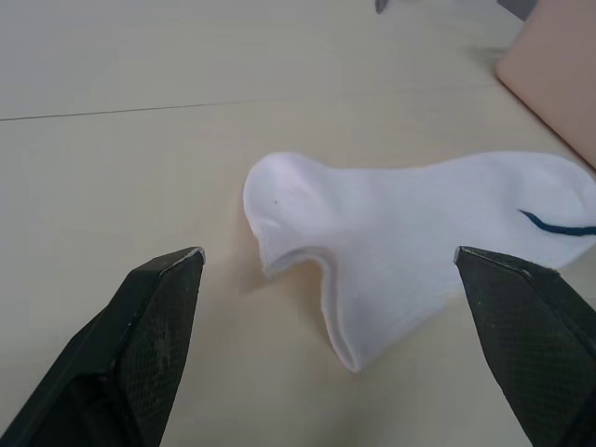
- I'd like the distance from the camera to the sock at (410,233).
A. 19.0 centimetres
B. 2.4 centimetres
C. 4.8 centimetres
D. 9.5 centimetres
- A. 19.0 centimetres
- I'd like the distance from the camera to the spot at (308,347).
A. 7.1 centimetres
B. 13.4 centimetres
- B. 13.4 centimetres
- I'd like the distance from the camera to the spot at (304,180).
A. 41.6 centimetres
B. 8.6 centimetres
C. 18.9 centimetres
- C. 18.9 centimetres
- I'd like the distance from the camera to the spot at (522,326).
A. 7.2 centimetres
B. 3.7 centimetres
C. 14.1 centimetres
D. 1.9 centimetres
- A. 7.2 centimetres
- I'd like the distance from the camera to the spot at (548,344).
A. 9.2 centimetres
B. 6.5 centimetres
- B. 6.5 centimetres
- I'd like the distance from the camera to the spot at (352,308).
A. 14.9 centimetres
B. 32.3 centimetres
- A. 14.9 centimetres
